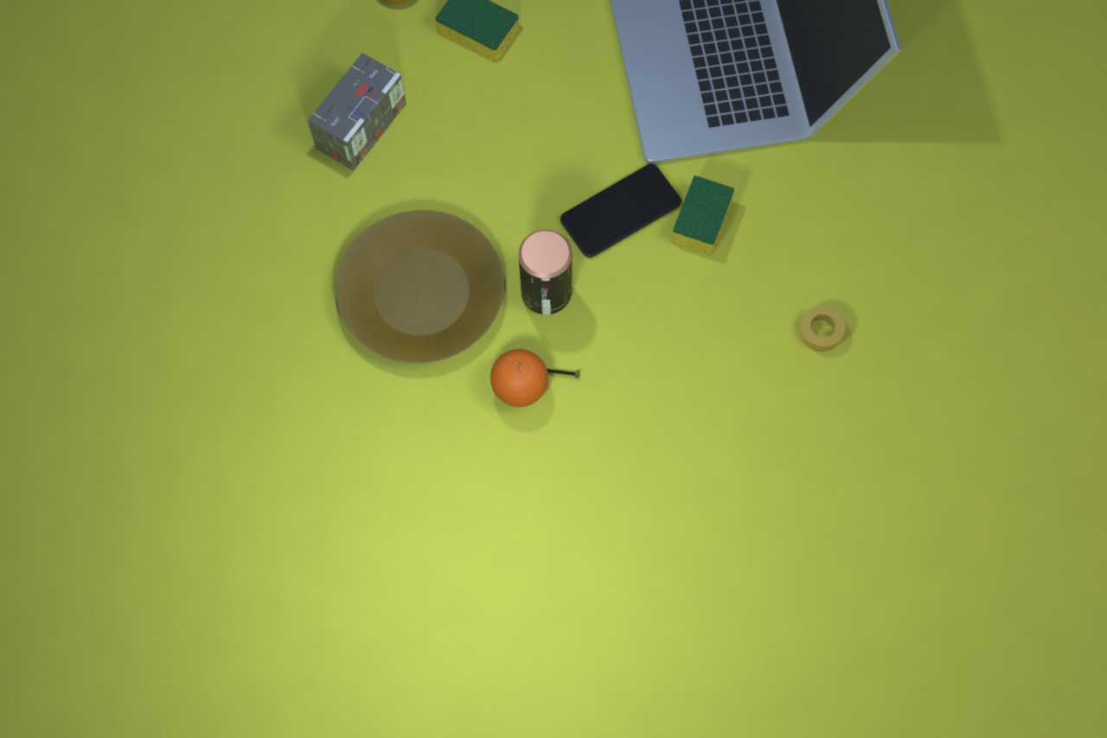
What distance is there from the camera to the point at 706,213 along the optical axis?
1.928 meters

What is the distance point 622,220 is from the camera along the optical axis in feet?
6.428

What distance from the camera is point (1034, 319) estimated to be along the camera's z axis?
1914mm

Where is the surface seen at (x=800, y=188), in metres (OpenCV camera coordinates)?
(0.330, -0.241, 1.984)

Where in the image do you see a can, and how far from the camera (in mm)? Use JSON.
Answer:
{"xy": [546, 271], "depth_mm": 1808}

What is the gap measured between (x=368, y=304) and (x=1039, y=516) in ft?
2.886

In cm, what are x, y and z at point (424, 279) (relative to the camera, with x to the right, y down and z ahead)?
(-16.8, -11.7, 193.5)

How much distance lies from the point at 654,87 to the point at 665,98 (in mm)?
22

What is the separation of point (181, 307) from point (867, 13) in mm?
956

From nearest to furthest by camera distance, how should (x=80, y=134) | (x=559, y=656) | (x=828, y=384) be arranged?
(x=559, y=656)
(x=828, y=384)
(x=80, y=134)

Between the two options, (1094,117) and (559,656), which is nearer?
(559,656)

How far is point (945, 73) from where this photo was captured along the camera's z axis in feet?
6.716

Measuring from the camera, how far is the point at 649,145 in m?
1.995

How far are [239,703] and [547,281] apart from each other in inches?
24.44

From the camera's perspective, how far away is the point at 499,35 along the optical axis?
203.0cm

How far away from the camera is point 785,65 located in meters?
2.039

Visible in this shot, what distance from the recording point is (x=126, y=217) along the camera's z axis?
1974 millimetres

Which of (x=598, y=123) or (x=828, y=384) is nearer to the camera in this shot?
(x=828, y=384)
